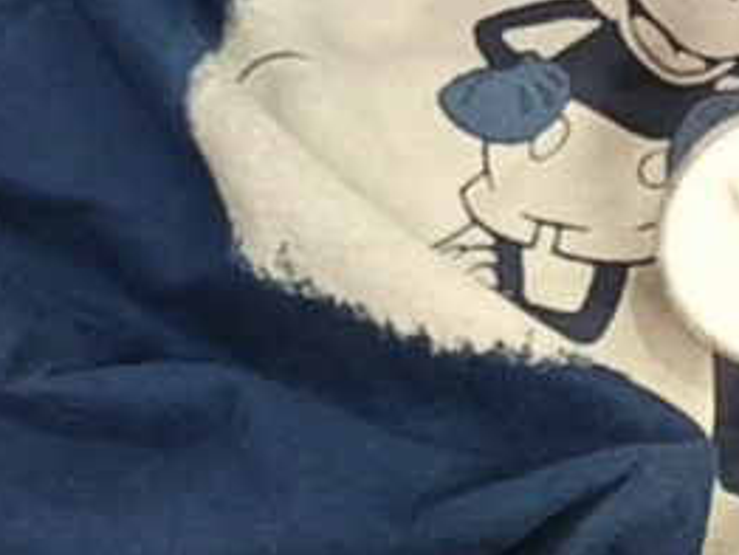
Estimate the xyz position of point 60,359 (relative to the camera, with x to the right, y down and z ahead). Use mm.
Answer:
(-56, 16, 167)

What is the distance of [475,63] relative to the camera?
17.9 centimetres

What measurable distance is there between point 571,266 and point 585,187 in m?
0.01

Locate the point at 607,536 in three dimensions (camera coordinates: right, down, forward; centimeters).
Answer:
(3.2, 3.6, 12.6)

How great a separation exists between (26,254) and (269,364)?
2.36 inches

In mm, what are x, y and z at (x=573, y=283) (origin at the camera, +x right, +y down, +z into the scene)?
(33, 1, 153)

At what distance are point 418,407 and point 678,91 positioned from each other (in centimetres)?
7.5

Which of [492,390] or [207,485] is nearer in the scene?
[492,390]

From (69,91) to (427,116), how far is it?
0.08 metres

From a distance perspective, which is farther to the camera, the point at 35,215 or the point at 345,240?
the point at 35,215

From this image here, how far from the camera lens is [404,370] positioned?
0.15 metres

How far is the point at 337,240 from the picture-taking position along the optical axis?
0.15 metres

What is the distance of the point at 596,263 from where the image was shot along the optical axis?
0.15 metres

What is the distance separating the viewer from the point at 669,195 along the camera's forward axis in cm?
12.7

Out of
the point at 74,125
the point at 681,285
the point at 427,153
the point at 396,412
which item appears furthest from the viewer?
the point at 74,125

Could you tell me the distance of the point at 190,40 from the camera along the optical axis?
0.550 feet

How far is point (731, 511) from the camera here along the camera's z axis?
145mm

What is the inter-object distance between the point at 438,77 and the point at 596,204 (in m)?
0.04

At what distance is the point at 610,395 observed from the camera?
13.6cm

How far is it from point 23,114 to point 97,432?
0.241 ft

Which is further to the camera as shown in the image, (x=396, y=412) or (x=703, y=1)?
(x=703, y=1)

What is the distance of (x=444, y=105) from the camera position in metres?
0.17

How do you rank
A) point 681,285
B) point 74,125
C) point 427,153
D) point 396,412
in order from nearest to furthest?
1. point 681,285
2. point 396,412
3. point 427,153
4. point 74,125
